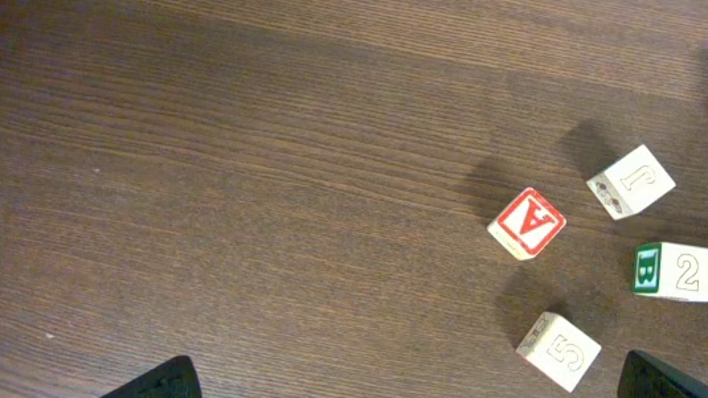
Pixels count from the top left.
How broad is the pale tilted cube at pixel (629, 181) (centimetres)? 4.0
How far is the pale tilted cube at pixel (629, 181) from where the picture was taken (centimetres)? 24.6
